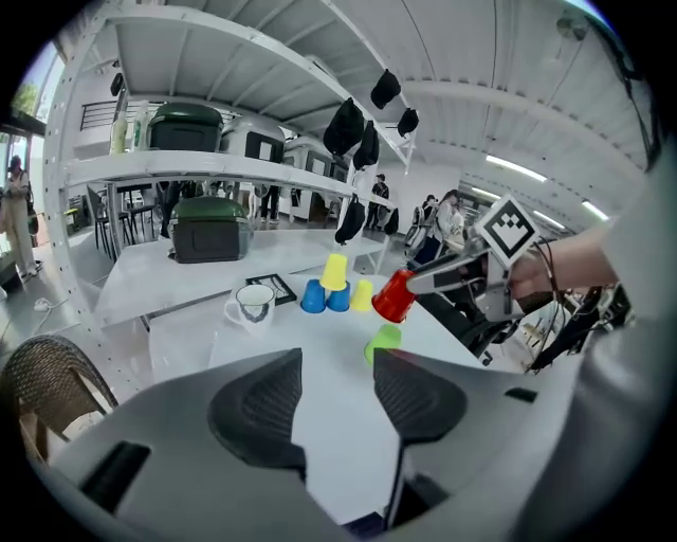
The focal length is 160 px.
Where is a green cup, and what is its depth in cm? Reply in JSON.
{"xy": [384, 342], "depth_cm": 29.5}
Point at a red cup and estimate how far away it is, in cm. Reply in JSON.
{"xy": [394, 296], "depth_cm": 24.2}
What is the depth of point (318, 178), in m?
0.609
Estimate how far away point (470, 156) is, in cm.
271.5
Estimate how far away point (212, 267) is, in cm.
51.4
